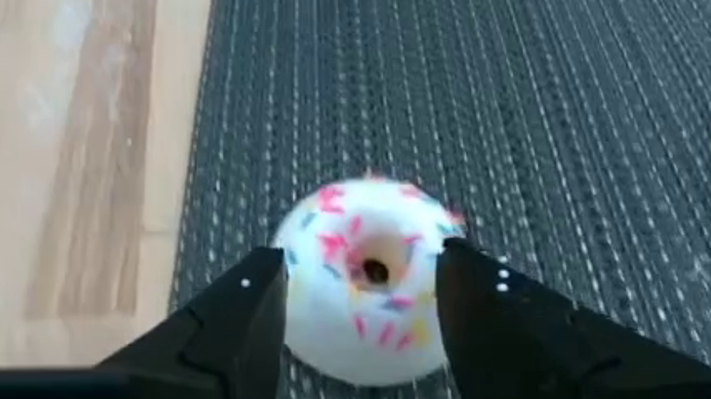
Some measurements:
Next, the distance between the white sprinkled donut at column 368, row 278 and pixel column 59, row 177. It comes to 9.0 centimeters.
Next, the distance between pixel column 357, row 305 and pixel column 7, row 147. It comes to 11.1 centimeters.
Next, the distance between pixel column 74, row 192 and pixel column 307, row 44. It comes to 8.7 centimeters.
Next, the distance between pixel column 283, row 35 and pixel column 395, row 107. It comes to 4.7 centimeters.
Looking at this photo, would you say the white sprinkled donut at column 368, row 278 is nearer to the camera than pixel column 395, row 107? Yes
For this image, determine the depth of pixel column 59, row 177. 14.3 centimeters.
